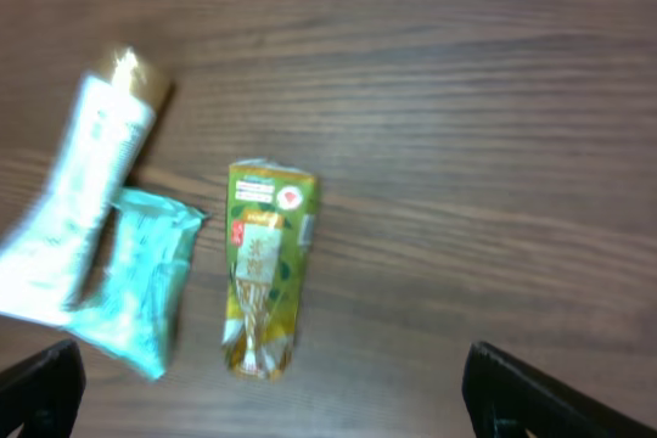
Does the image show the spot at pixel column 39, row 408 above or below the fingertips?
below
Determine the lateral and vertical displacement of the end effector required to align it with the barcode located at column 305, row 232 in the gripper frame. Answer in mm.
right 21 mm; down 42 mm
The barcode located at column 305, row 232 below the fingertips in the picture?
no
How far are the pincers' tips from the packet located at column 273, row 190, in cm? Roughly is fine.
16 cm
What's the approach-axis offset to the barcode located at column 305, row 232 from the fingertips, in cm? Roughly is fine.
15 cm
